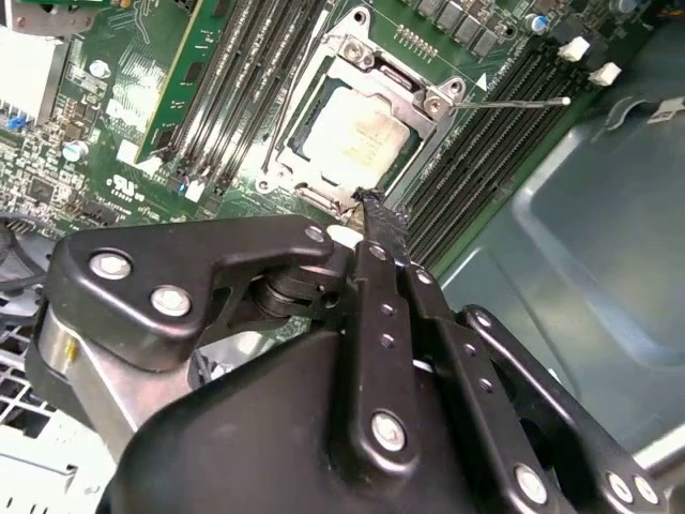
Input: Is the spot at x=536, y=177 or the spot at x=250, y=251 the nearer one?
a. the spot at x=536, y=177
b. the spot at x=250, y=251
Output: b
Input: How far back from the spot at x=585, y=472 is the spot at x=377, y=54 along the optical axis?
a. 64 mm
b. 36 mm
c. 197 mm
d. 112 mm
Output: d
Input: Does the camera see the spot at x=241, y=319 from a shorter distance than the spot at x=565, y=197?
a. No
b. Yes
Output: b
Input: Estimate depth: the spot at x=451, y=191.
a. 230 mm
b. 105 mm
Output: a
